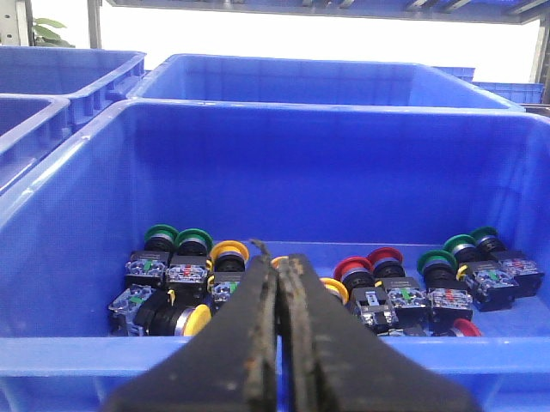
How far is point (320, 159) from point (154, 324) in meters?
0.222

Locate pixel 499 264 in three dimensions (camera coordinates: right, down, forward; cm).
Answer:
(21.7, 7.4, 41.4)

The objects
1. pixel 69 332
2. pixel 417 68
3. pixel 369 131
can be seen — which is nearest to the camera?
pixel 69 332

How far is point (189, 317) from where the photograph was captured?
327 mm

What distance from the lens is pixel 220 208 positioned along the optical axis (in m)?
0.455

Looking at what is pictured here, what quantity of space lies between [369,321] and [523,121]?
26.1 centimetres

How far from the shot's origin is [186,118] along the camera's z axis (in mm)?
412

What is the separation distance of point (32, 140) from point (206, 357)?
32.3 cm

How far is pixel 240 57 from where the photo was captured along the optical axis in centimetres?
70.0

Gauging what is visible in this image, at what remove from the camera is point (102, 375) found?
148 millimetres

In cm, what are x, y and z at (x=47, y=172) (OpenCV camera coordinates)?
(-13.7, -1.0, 25.6)

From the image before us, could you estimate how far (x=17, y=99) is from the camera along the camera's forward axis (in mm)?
398

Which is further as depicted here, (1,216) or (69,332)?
(69,332)

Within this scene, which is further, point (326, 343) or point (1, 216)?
point (1, 216)

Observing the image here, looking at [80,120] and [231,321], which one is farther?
[80,120]

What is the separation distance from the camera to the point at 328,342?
72 mm

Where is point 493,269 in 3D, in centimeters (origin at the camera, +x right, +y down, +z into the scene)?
(20.7, 7.7, 40.6)

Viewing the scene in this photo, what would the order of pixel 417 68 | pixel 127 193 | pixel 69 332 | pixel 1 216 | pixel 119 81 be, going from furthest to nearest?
pixel 417 68 → pixel 119 81 → pixel 127 193 → pixel 69 332 → pixel 1 216

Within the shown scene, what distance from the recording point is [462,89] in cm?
56.9

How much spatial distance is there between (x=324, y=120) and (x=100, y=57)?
44.4 centimetres

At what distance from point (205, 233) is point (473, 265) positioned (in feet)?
0.865

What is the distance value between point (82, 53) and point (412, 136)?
534 millimetres

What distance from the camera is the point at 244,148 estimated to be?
429 mm
